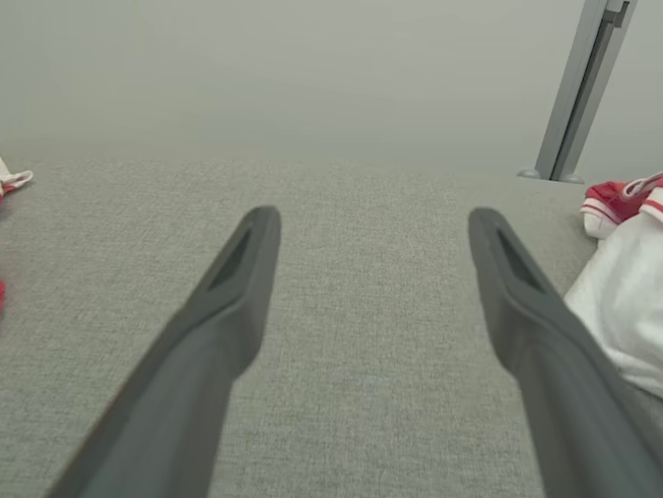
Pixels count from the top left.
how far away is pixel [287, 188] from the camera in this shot Approx. 39.2cm
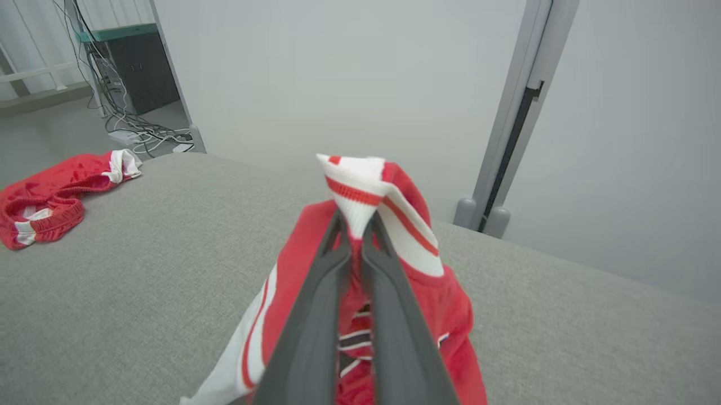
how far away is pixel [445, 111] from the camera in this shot Approx. 54.3cm
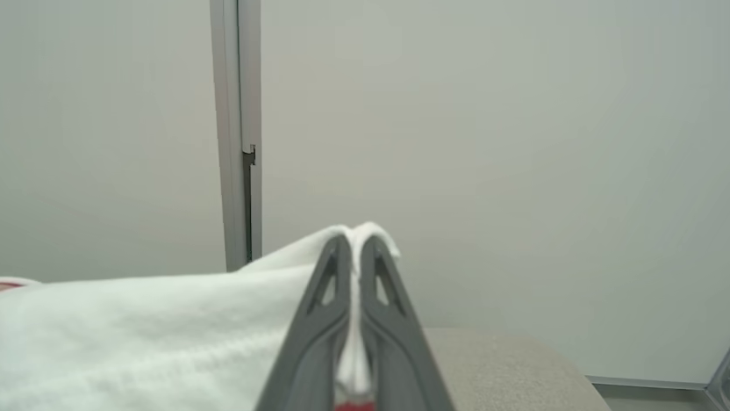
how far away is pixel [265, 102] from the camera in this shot Approx. 64.5cm
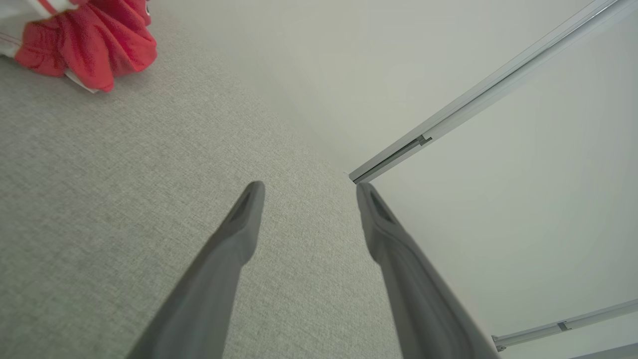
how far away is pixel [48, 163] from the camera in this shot Approx. 13.9cm
